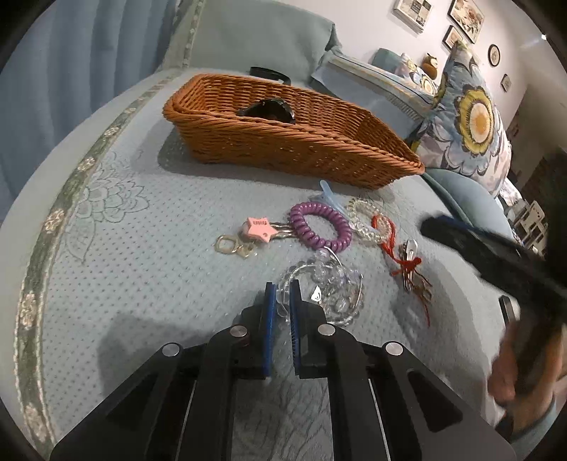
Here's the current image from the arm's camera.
Is the width of the pink star keychain greater than 3.9 cm? Return JSON.
=> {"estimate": false}
To drag the pink star keychain across to the brown wicker basket at (337, 141), does it go up or down in the image? Return JSON.
=> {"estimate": "up"}
